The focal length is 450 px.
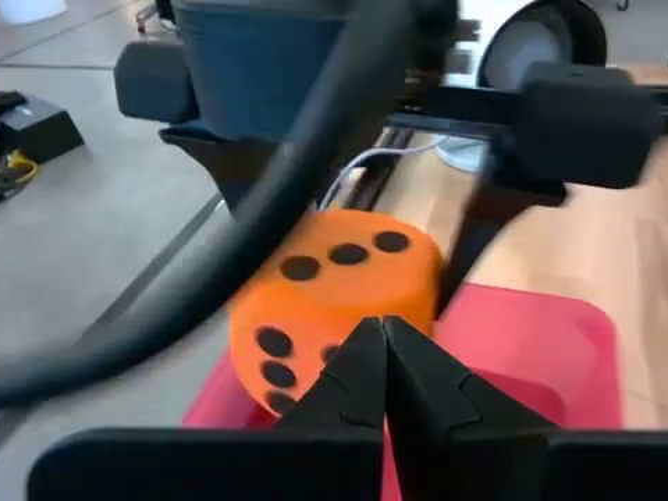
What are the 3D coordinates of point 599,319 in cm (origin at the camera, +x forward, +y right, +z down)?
(21.9, 13.1, 3.4)

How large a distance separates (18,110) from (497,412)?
3359 millimetres

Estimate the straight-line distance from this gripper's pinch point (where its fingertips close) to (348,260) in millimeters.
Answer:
76

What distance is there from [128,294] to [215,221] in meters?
0.465

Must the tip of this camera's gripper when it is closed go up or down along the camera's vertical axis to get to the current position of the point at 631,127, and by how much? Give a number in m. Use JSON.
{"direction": "up", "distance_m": 0.054}

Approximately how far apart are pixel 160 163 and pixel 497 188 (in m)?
2.507

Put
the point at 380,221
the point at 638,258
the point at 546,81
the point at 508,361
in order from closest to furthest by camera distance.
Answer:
the point at 546,81, the point at 380,221, the point at 508,361, the point at 638,258

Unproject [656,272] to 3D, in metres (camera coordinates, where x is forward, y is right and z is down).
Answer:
(0.317, 0.231, 0.015)

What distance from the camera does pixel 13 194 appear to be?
2394mm

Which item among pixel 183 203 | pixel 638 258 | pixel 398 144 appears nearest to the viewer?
pixel 638 258

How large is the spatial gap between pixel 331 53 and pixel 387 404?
7.1cm

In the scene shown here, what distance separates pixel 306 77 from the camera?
0.099 meters

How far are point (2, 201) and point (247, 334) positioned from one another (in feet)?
9.109

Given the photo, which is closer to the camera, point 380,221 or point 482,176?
point 482,176

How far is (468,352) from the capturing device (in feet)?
0.887

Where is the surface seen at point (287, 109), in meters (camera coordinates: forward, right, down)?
(0.107, -0.011, -0.033)

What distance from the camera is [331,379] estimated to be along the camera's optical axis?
72 millimetres

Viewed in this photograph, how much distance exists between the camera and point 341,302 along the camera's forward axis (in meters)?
0.164

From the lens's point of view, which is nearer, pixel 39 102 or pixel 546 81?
pixel 546 81

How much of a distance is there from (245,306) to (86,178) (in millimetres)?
2608

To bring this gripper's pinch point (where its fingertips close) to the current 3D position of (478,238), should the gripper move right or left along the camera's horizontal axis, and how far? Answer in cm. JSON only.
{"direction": "right", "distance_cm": 4.1}

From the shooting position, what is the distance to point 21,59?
4144 mm

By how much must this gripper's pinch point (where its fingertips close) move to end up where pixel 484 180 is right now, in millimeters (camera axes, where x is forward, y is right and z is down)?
(38, 37, -43)

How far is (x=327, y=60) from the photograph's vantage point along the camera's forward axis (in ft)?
0.301

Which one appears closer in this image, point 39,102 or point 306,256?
point 306,256

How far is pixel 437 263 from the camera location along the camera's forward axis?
0.615 ft

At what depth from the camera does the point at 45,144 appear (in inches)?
102.05
